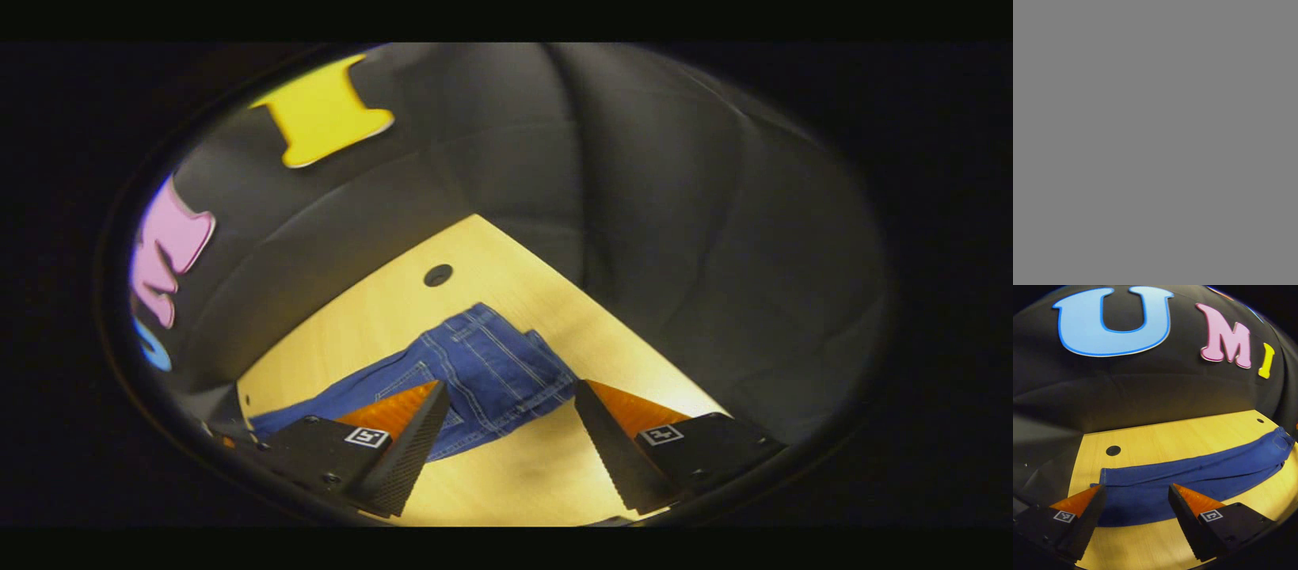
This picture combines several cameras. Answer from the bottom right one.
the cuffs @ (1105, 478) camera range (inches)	12.2
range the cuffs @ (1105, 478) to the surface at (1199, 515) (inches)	12.1
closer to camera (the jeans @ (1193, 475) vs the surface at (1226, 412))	jeans @ (1193, 475)
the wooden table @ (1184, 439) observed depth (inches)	18.7
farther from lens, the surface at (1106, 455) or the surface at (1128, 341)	surface at (1106, 455)
